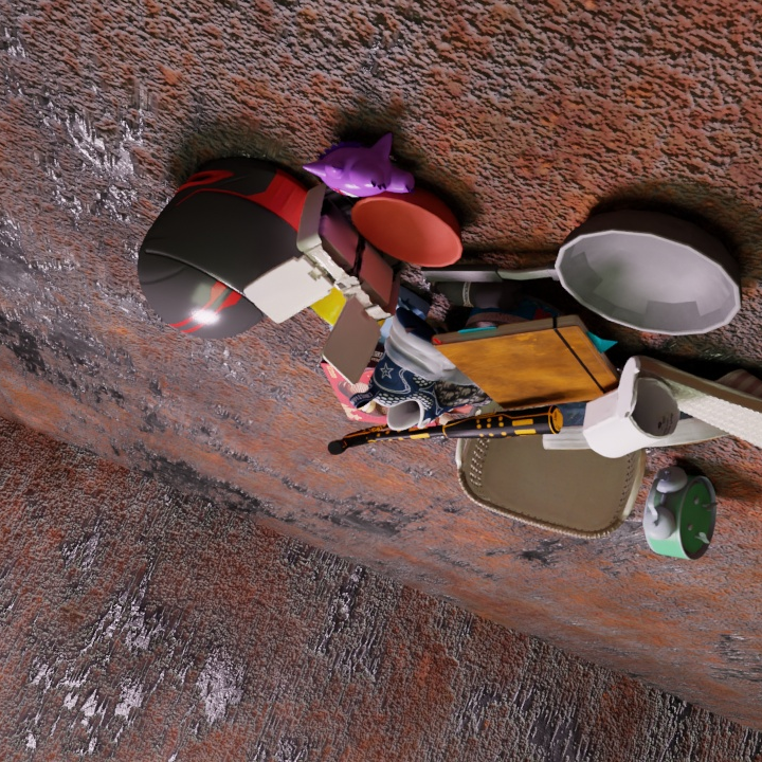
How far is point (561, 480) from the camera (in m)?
1.268
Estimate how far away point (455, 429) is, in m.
1.245
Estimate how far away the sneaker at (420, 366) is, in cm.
120.5
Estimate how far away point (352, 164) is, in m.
0.906
